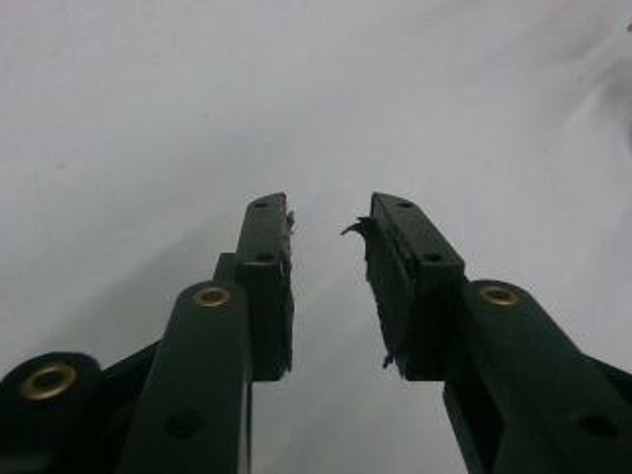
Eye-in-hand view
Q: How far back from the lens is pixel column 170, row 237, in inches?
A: The camera is 5.6 in from pixel column 170, row 237.
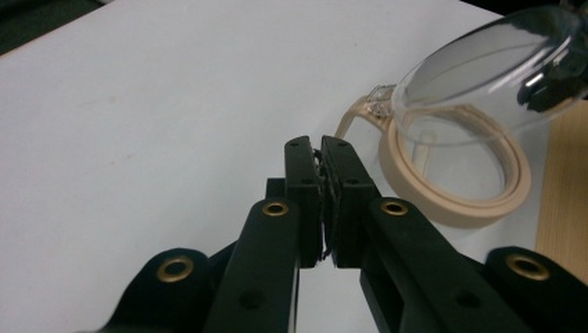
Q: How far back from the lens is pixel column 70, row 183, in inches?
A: The camera is 9.0 in from pixel column 70, row 183.
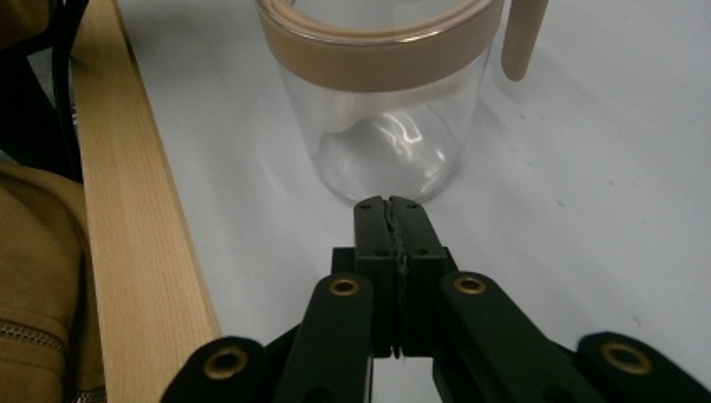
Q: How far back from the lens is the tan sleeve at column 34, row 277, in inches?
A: The camera is 6.9 in from the tan sleeve at column 34, row 277.
